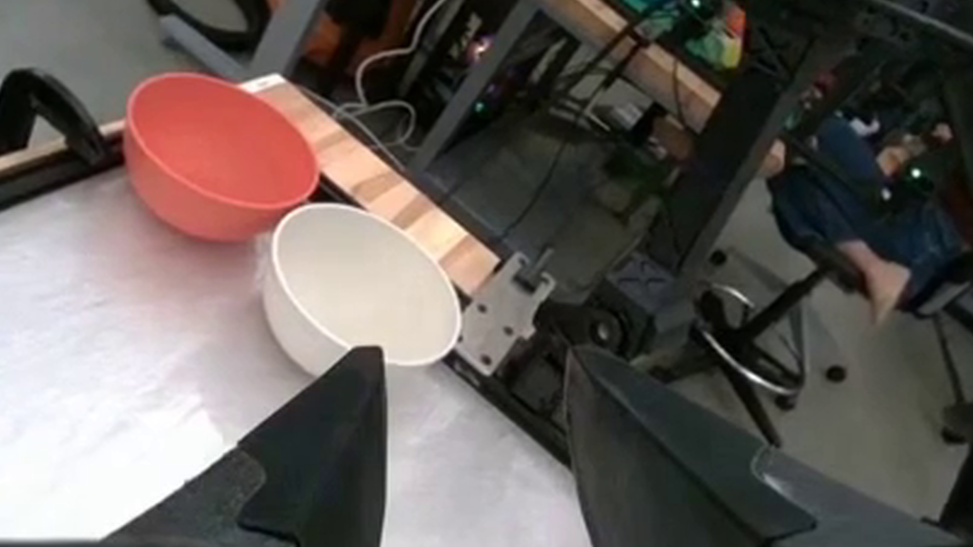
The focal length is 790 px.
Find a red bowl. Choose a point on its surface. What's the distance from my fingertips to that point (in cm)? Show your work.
Where the fingertips would meet: at (477, 386), depth ≈ 11.0 cm
Red bowl: at (221, 158), depth ≈ 63.0 cm
Forward = object depth - fingertip depth = 63.0 - 11.0 = 52.0 cm
Right of the fingertips ≈ -15.7 cm
Down from the fingertips ≈ -9.2 cm
Total distance = √(forward² + right² + down²) = √(52.0² + (-15.7)² + (-9.2)²) = 55.1 cm
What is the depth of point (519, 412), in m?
0.638
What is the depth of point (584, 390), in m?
0.096
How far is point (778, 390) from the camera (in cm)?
255.8
